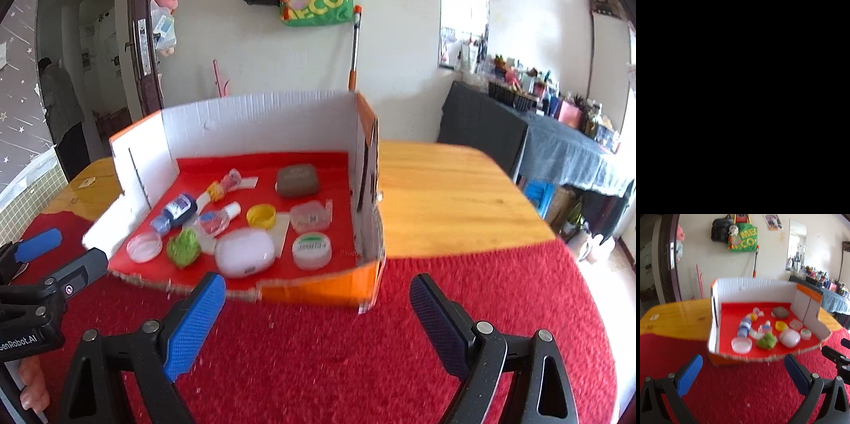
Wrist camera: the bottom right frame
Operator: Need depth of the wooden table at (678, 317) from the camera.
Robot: ~30.2 cm.
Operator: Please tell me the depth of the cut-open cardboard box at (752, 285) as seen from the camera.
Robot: ~30.4 cm.
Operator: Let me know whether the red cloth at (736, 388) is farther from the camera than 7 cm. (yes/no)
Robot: Yes.
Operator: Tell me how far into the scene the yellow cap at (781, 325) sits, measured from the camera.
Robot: ~26.3 cm.
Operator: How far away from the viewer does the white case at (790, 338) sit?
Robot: ~19.8 cm.
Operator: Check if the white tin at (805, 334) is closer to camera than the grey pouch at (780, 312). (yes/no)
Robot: Yes.
